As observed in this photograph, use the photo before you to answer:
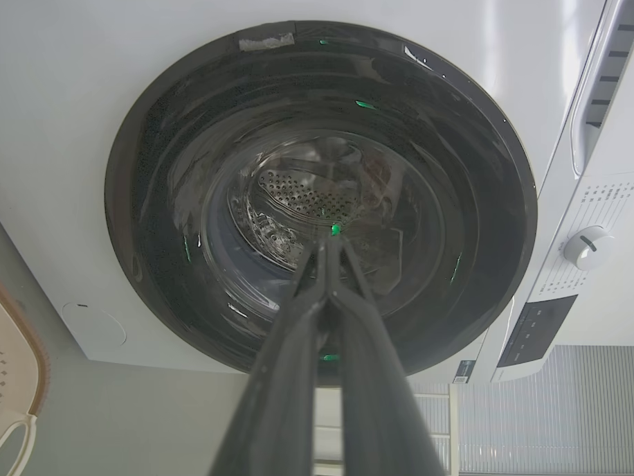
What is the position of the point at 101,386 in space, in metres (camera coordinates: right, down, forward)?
(-0.428, 0.294, 0.695)

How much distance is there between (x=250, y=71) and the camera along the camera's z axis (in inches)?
11.80

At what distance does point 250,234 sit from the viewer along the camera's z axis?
49.5 centimetres

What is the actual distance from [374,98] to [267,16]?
0.399 ft

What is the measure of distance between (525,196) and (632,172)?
0.508 ft

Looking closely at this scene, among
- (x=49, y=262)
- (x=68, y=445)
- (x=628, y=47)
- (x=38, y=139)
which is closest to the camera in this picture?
(x=628, y=47)

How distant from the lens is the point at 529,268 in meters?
0.46

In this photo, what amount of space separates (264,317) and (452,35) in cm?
42.5

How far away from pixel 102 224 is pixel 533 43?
0.53 m

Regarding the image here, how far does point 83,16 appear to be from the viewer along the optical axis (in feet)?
1.05

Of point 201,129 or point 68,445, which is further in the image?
point 68,445

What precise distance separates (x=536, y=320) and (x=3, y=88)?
77.2 centimetres

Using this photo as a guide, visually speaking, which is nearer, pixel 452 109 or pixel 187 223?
pixel 452 109

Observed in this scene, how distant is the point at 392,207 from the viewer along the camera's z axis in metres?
0.43

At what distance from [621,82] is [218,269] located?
509 mm

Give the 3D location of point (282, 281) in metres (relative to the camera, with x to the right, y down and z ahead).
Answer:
(-0.053, 0.066, 0.526)

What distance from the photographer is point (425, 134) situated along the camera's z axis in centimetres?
32.6

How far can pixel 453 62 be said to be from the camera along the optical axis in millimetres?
302

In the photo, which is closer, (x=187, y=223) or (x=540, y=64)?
(x=540, y=64)

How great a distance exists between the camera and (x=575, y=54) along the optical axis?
29.1cm

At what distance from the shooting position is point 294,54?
0.945 feet

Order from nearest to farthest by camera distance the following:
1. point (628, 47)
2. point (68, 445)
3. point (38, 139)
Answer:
point (628, 47)
point (38, 139)
point (68, 445)

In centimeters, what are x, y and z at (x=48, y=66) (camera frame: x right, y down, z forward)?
(-27.8, -17.8, 34.9)
